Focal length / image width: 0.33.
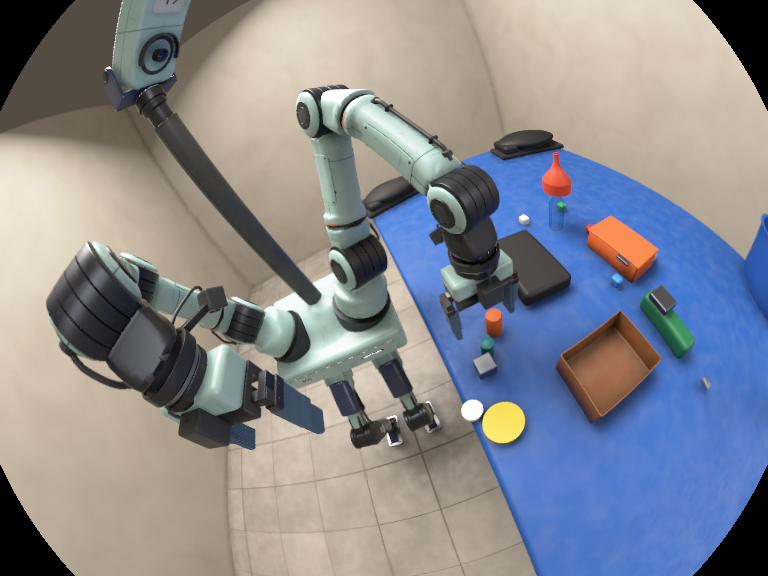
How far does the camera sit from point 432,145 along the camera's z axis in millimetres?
253

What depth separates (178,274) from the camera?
1633 millimetres

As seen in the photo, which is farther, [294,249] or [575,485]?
[294,249]

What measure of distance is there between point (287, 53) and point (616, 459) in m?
2.826

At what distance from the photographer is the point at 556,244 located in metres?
0.599

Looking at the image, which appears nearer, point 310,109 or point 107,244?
point 310,109

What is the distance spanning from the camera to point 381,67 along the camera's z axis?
5.456ft

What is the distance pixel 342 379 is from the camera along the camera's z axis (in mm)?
803

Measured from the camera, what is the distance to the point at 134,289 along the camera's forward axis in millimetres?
111

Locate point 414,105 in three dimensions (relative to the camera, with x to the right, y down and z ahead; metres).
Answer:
(0.286, -1.712, 1.954)

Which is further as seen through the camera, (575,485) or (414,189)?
(414,189)

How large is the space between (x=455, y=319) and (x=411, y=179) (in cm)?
21.1

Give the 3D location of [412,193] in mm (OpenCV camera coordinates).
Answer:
(127, -420, 1074)

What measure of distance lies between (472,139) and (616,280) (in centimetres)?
244.5

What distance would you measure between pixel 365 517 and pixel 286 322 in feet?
3.362

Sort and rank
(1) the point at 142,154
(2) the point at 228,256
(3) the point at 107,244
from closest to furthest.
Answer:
(3) the point at 107,244, (1) the point at 142,154, (2) the point at 228,256

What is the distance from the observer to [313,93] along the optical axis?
307 mm

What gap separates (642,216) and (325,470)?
1.779 meters

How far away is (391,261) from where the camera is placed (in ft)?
6.895

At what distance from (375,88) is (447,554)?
3.139 m

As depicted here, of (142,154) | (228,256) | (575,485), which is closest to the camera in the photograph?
(575,485)

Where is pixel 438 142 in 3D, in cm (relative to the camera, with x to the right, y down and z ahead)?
(6.0, -16.0, 24.5)

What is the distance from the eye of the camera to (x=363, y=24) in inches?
53.18
